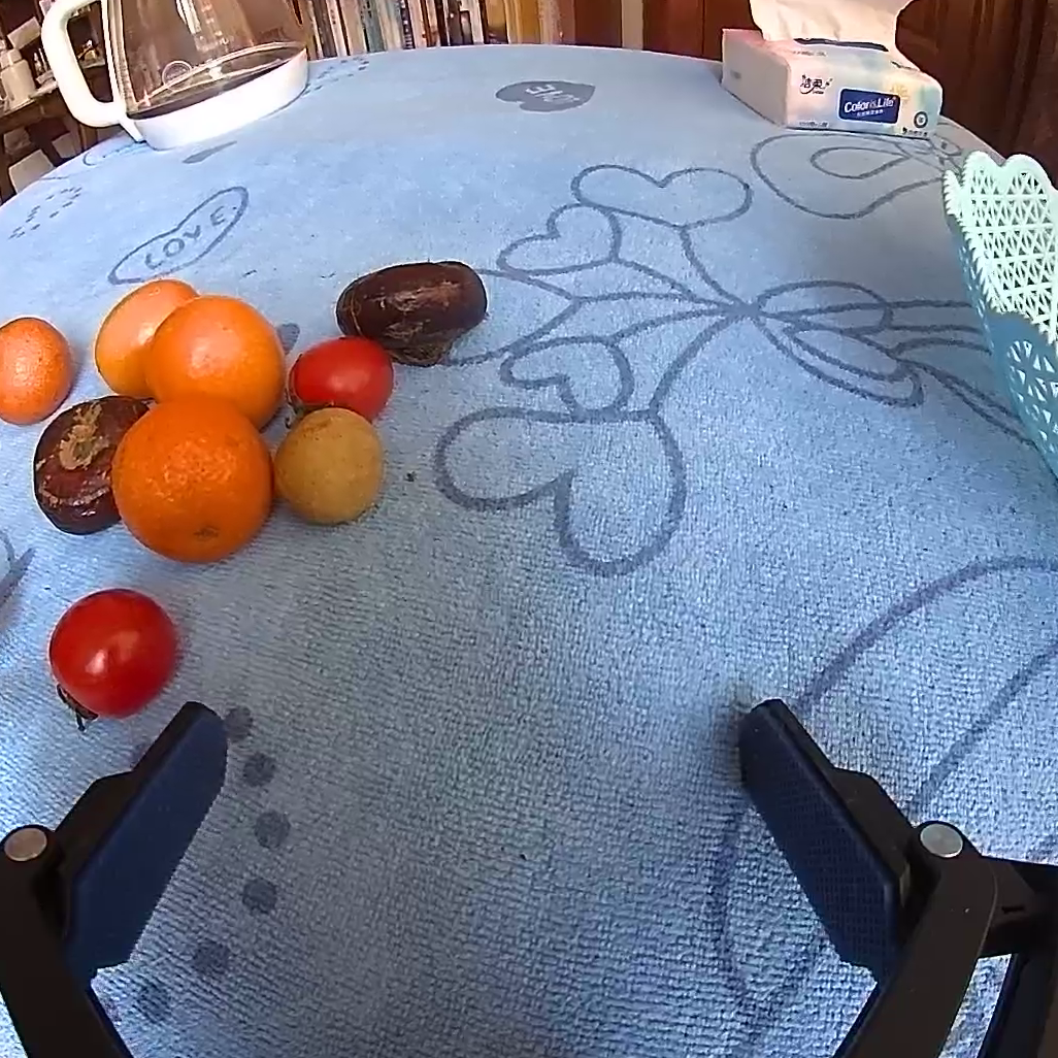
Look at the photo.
Which half, top or bottom, does the tissue box at (802, 85) occupy after the frame is given a three-quarter turn anticlockwise?
Answer: Bottom
Swiping on a touchscreen showing this image from the red tomato at (114, 638) straight over to the tan fruit at (327, 466), would the swipe go left or right?
Answer: Right
Which side of the photo is the tissue box at (802, 85) on, left or right?
Answer: Right
If this shot were displayed mirrored, like a selfie preview, is the tan fruit at (327, 466) on the left or right of the red tomato at (114, 638)?
Answer: Left
